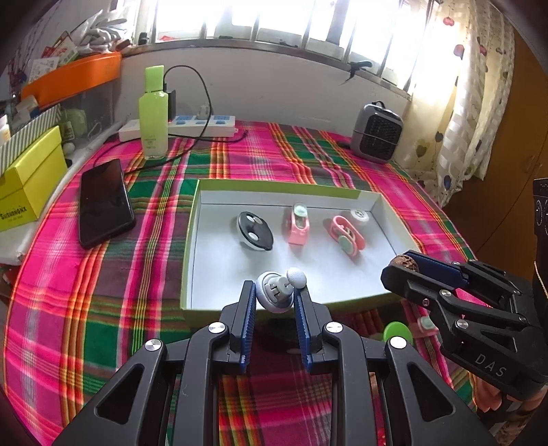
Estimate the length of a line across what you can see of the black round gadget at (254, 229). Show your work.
Physical size ≈ 4.4 cm
Edges: (239, 214), (272, 247)
Size in the image = √((272 − 239)² + (247 − 214)²) = 47 px
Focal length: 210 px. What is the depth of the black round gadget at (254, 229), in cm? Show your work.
Distance from the camera = focal length × physical size ÷ size in the image = 210 × 4.4 ÷ 47 = 19.7 cm
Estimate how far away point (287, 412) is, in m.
0.111
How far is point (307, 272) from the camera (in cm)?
19.9
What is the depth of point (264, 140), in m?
0.402
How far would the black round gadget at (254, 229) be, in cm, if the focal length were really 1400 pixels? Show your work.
Distance from the camera = focal length × physical size ÷ size in the image = 1400 × 4.4 ÷ 47 = 131.1 cm
